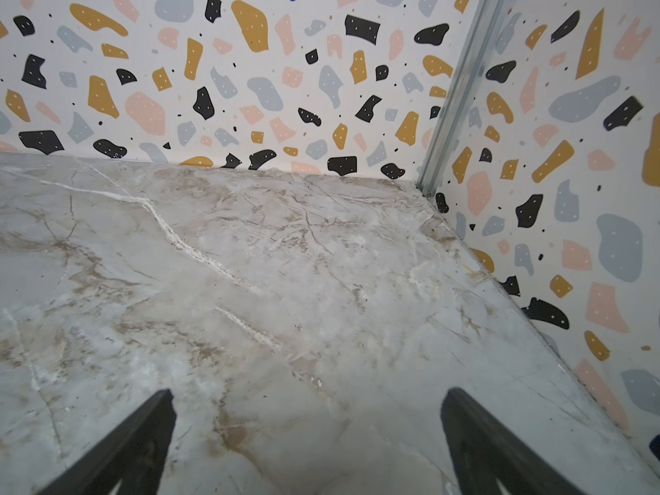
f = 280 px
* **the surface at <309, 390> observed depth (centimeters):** 19.7
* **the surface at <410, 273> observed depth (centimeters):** 31.5
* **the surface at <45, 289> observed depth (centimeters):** 21.9
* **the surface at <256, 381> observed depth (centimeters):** 19.5
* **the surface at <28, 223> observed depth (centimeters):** 27.3
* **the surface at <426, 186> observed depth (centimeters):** 53.7
